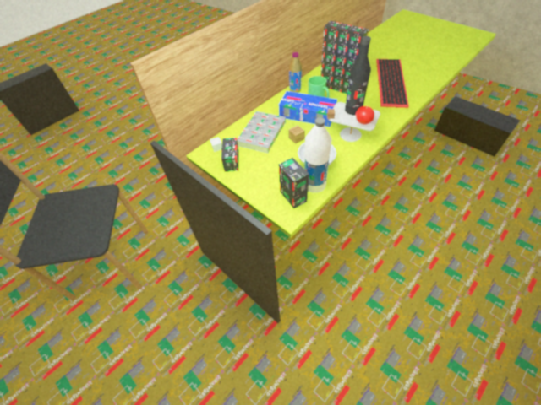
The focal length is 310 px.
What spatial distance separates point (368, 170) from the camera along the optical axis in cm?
226.1

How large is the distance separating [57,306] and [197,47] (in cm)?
160.1

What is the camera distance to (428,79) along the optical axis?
5.348ft

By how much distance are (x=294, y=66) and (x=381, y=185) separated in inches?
42.42

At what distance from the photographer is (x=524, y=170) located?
2.18 metres

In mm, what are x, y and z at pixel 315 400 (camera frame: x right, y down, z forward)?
(207, 905, 1428)

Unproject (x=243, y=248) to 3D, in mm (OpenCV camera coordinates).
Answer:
(-107, 179, 1215)

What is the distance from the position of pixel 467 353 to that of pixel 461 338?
0.07m

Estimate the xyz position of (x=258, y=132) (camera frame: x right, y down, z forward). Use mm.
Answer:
(-55, -312, 1401)

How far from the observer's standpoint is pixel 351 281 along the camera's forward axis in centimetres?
176.2

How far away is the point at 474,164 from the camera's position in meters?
2.24

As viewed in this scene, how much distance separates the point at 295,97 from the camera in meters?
1.47

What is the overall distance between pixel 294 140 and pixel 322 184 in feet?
0.96

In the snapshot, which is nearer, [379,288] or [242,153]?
[242,153]

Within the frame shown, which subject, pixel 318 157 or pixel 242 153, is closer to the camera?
pixel 318 157

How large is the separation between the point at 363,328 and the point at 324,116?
1083 millimetres

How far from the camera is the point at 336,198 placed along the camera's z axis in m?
2.12

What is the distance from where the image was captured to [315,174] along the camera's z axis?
1129mm

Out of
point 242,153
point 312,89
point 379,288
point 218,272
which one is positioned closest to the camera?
point 242,153

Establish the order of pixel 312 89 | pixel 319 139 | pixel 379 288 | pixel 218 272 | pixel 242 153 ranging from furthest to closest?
pixel 218 272, pixel 379 288, pixel 312 89, pixel 242 153, pixel 319 139

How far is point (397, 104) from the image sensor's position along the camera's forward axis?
4.907ft

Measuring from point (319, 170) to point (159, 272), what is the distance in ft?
4.07

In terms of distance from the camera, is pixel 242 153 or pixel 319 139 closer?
pixel 319 139
